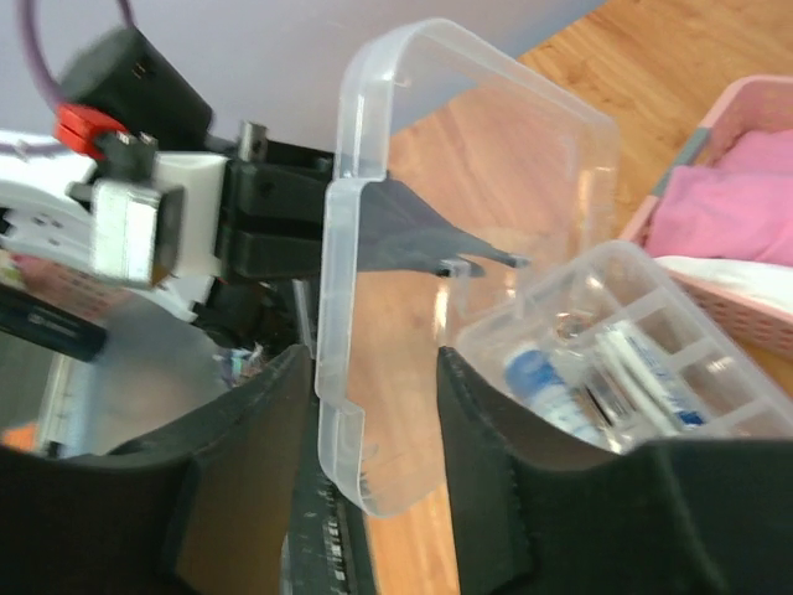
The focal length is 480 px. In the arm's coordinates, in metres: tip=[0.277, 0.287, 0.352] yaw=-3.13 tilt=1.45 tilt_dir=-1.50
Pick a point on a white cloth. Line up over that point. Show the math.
White cloth: pixel (766, 284)
Spot straight below the gripper: (560, 511)
Error right in the image ≈ 0.181 m
Error up in the image ≈ 0.125 m
Image right, in the arm's axes = (cos(yaw), sin(yaw)) = (cos(-3.13), sin(-3.13)) = (-1.000, -0.012)
Image up, in the arm's axes = (-sin(yaw), cos(yaw)) = (0.012, -1.000)
Move = error right · image right + error up · image up = 0.181 · (-1.000, -0.012) + 0.125 · (0.012, -1.000) = (-0.179, -0.127) m
Goal = tip + move = (0.277, 0.287) + (-0.179, -0.127) = (0.098, 0.160) m
Distance to move = √((-0.179)² + (-0.127)²) = 0.219 m
Lined up before the move (within 0.02 m)? 0.219 ≥ 0.02, so no
